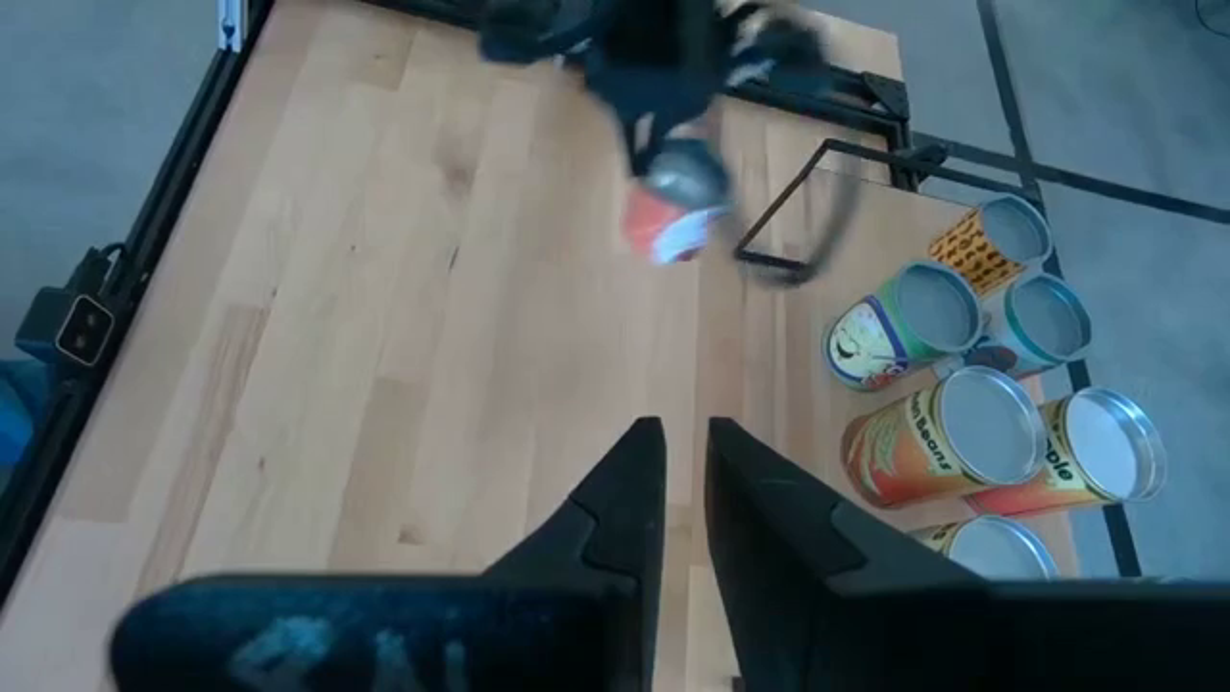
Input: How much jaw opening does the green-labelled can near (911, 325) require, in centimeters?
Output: 5.8 centimeters
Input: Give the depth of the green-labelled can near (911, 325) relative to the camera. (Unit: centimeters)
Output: 38.2 centimeters
